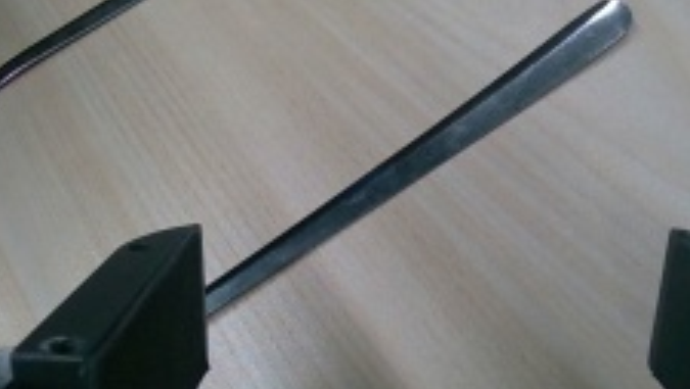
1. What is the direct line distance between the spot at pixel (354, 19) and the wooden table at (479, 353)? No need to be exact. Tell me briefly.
Straight line: 86 mm.
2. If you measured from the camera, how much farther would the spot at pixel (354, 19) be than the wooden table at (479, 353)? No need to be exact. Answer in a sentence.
Depth difference is 40 mm.
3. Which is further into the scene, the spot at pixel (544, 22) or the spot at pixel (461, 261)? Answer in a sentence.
The spot at pixel (544, 22) sits farther back.
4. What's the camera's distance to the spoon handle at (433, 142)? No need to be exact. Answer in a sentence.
Its depth is about 145 mm.
